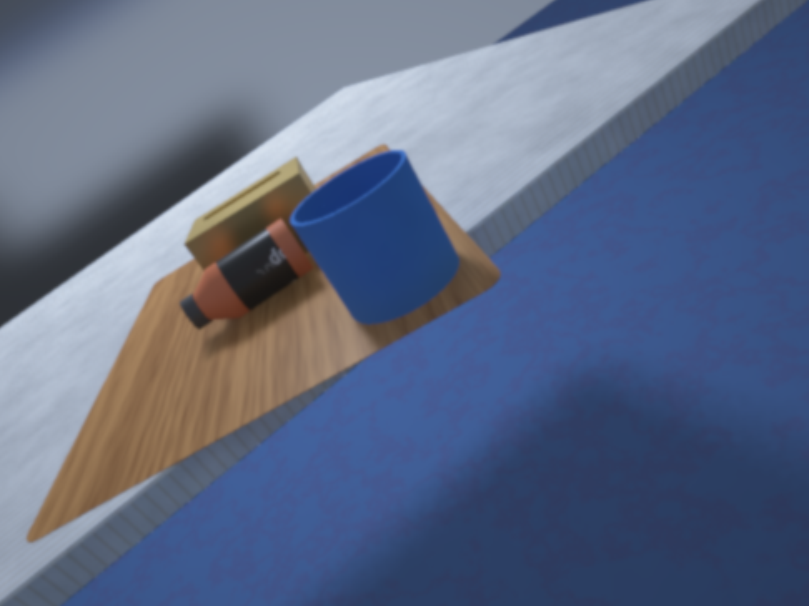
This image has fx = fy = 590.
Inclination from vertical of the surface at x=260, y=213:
0 deg
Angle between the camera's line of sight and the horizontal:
26 deg
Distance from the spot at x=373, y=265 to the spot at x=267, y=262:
16.4 cm
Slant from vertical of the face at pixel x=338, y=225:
0 deg
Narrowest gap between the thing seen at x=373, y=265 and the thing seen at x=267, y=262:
4.4 cm
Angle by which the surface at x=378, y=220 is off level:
90 deg
